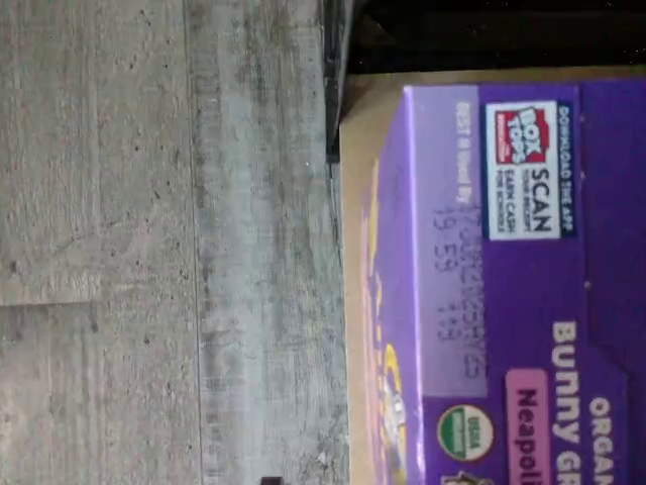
Estimate the distance that separates the point at column 95, row 95 and the point at column 197, row 251.
1. 2.6 centimeters
2. 5.5 centimeters
3. 11.5 centimeters
4. 1.3 centimeters
3
How far do you reckon the point at column 205, row 305 is from the point at column 265, row 324?
1. 3.9 centimeters
2. 1.9 centimeters
3. 8.4 centimeters
1
What's the depth of the point at column 31, row 247 in this frame?
1. 37.5 centimeters
2. 76.8 centimeters
3. 157.5 centimeters
1
Check whether the distance from the camera to the point at column 281, row 345 exceeds 18 centimeters.
1. Yes
2. No
1
How far is the point at column 9, row 141 from where the picture was taken?
1. 19.7 centimeters
2. 37.8 centimeters
2
